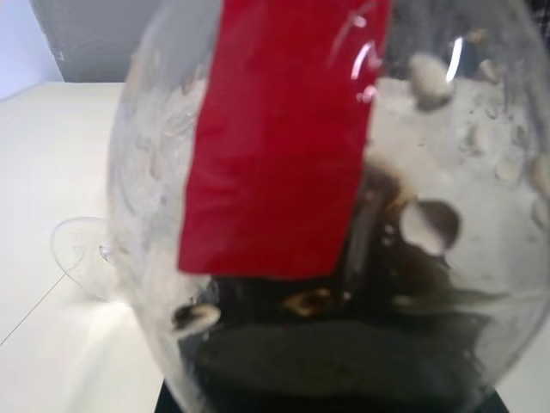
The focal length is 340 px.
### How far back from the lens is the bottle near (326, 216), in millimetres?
118 mm.

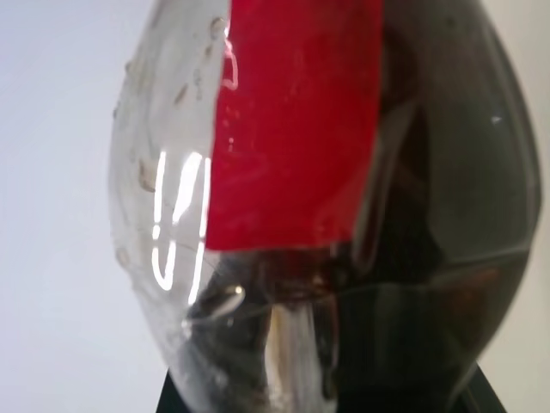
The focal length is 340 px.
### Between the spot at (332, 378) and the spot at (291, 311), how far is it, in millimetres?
16 mm.

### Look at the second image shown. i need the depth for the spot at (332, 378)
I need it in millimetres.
70 mm.

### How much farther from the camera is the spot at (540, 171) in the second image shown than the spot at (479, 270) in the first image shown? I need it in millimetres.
42 mm.

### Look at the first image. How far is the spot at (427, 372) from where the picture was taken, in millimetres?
80 mm.

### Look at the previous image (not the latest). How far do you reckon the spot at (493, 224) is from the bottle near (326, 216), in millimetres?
74 mm.

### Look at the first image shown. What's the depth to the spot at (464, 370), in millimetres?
93 mm.

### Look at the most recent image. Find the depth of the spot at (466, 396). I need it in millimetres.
62 mm.

